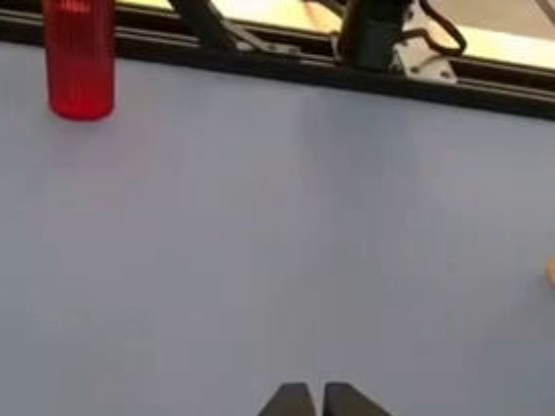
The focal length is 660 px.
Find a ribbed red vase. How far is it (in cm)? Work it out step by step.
Pixel: (87, 99)
Edges: (45, 36), (114, 36)
Size in pixels = 114 − 45 = 69 px
True size ≈ 4.9 cm
Distance = focal length × true size ÷ size in pixels = 660 × 4.9 ÷ 69 = 46.9 cm
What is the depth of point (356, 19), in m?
0.589
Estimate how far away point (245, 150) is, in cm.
52.3
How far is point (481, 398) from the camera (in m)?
0.392
